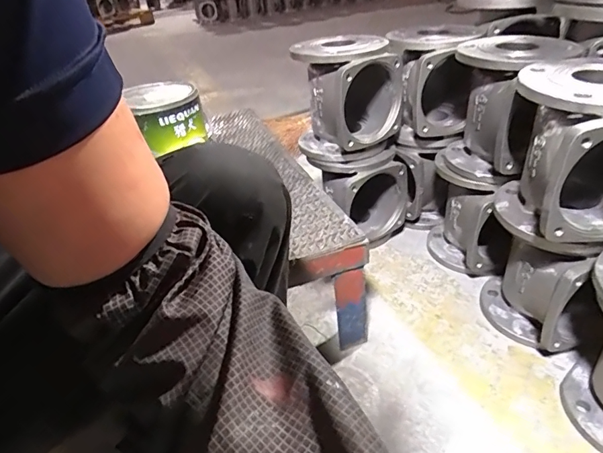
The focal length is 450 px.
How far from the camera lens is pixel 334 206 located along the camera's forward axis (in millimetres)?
703

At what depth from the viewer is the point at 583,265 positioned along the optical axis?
59.4 centimetres

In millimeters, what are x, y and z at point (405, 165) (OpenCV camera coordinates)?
(209, -122, 893)

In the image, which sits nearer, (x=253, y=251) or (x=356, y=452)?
(x=356, y=452)

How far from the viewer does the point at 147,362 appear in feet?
0.742

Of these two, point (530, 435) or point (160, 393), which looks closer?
point (160, 393)

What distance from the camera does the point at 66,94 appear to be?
7.61 inches

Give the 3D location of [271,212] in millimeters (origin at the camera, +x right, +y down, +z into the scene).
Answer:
(-22, -11, 334)

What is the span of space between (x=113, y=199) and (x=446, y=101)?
0.862 m

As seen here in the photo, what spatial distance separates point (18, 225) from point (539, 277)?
25.20 inches

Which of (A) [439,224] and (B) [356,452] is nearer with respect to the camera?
(B) [356,452]

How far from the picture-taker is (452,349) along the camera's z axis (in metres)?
0.711

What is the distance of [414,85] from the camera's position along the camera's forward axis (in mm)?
810

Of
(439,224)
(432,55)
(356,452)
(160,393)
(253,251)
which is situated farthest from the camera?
(439,224)

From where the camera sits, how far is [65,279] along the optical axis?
0.231 metres

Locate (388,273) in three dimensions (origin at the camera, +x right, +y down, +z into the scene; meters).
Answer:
(0.172, 0.094, 0.883)

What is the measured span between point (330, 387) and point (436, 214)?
845 mm

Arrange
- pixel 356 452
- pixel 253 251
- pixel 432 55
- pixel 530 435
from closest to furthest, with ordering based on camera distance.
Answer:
pixel 356 452 < pixel 253 251 < pixel 530 435 < pixel 432 55

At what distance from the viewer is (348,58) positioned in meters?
0.735

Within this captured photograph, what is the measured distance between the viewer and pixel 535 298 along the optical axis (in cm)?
65.6

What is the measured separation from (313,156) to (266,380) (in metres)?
0.683

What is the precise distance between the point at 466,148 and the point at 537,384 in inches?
15.72

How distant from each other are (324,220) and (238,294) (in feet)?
1.414
